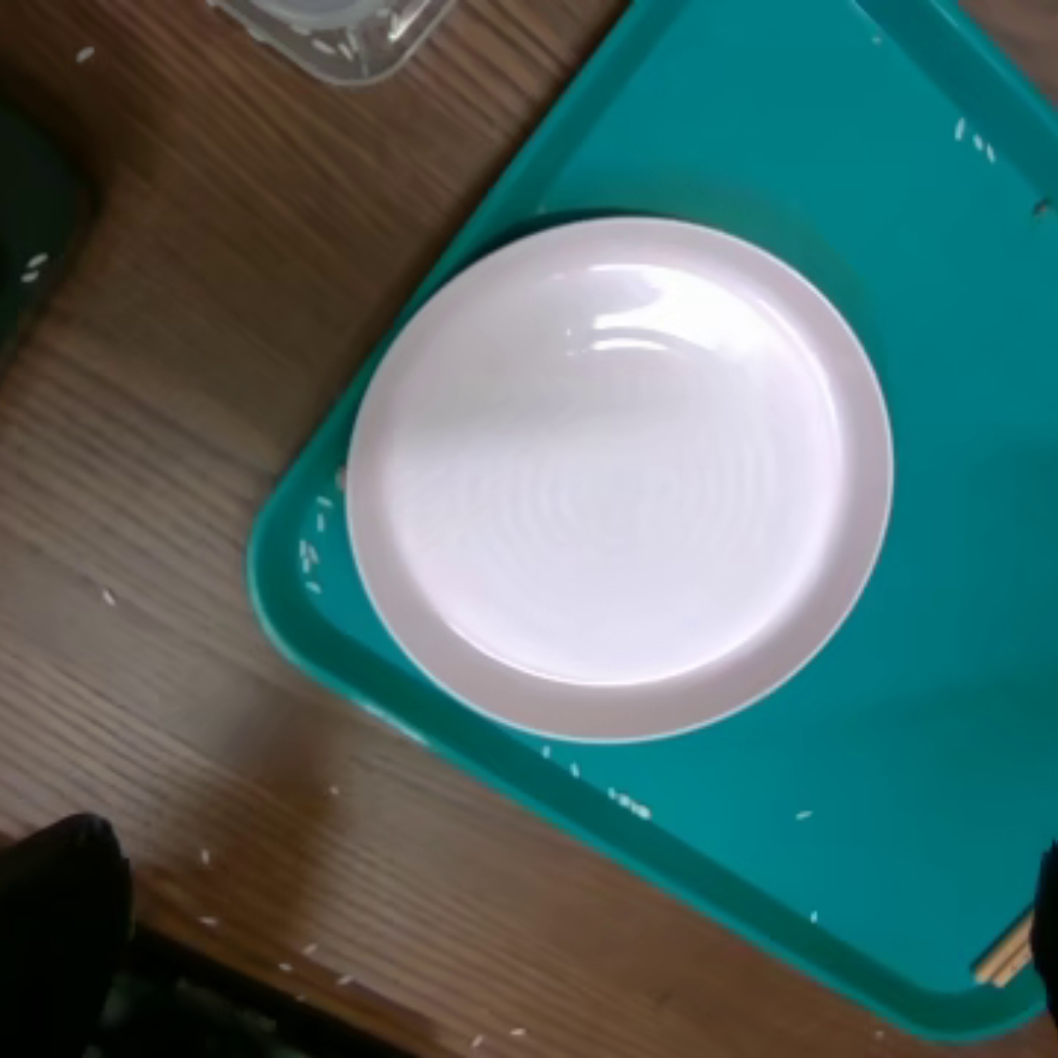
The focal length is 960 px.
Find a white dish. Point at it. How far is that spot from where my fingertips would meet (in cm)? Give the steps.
Where the fingertips would meet: pixel (577, 870), depth ≈ 9.5 cm
White dish: pixel (624, 456), depth ≈ 33.6 cm
Forward = object depth − fingertip depth = 33.6 − 9.5 = 24.1 cm
Right of the fingertips ≈ 1.4 cm
Down from the fingertips ≈ -6.0 cm
Straight-line distance = √(forward² + right² + down²) = √(24.1² + 1.4² + (-6.0)²) = 24.9 cm
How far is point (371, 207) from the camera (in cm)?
30.3
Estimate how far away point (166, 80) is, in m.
0.284
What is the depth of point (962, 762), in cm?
40.3
